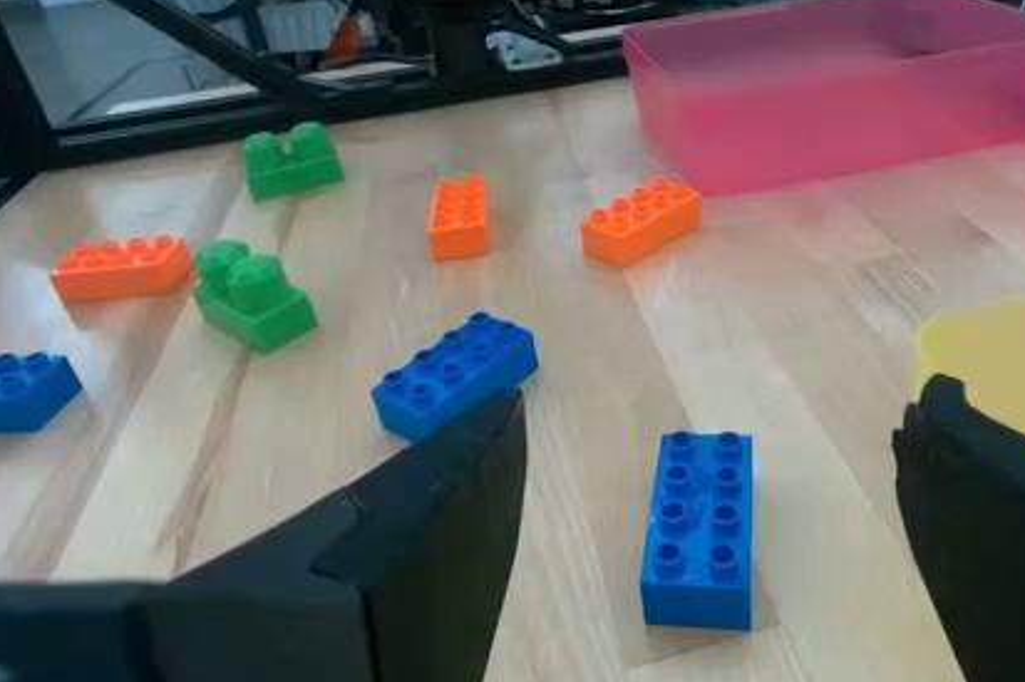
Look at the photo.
Question: On the horizontal interval spanning the centers of the blue block at [698, 566] and the green block at [256, 306], which end, left or right, is the green block at [256, 306] at?
Answer: left

Question: If you subtract the horizontal image position of the blue block at [698, 566] from that of the green block at [256, 306], measured from the left edge, is the result positive?
Answer: no

Question: Under the rule 'ignore the blue block at [698, 566] unless it is the farther of it and the green block at [256, 306] from the lens', is the blue block at [698, 566] ignored?
Answer: yes

Question: Rotate this image 180 degrees: would the green block at [256, 306] then appear higher than the blue block at [698, 566]?
Answer: no

